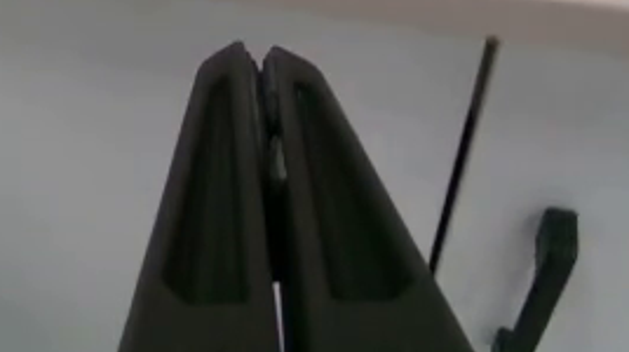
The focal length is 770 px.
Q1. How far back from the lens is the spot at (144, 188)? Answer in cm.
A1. 37.5 cm

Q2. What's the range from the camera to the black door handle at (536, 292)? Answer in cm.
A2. 34.3 cm

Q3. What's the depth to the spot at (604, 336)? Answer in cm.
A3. 39.1 cm

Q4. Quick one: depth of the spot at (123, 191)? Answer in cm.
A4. 37.8 cm

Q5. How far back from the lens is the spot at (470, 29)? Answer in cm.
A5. 26.8 cm

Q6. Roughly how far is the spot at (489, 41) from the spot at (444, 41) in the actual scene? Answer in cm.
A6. 1.6 cm

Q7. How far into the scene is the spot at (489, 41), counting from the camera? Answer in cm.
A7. 28.4 cm

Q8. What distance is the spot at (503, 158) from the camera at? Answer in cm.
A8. 32.3 cm

